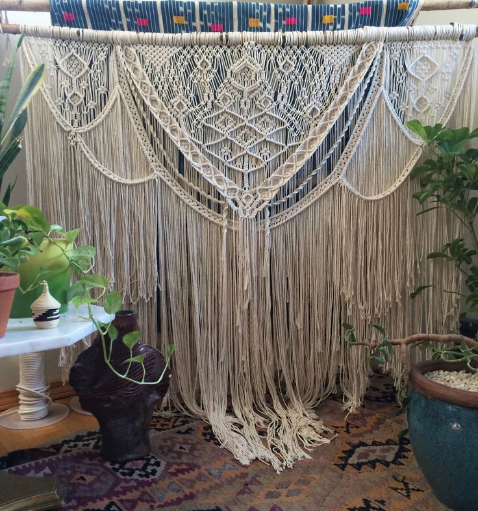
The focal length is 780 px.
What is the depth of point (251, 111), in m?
2.289
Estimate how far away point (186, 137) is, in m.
2.262
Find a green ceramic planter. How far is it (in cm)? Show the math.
Location: (52, 278)
Endpoints: (17, 317), (66, 242)
Apparent size = √((66 − 17)² + (317 − 242)²) = 90 px
True size ≈ 21.0 cm
Distance = focal length × true size / apparent size = 780 × 21.0 / 90 = 182.0 cm
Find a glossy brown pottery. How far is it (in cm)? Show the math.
Location: (120, 393)
Endpoints: (116, 315), (125, 460)
Apparent size = √((125 − 116)² + (460 − 315)²) = 145 px
True size ≈ 38.9 cm
Distance = focal length × true size / apparent size = 780 × 38.9 / 145 = 209.3 cm
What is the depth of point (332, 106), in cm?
228.4
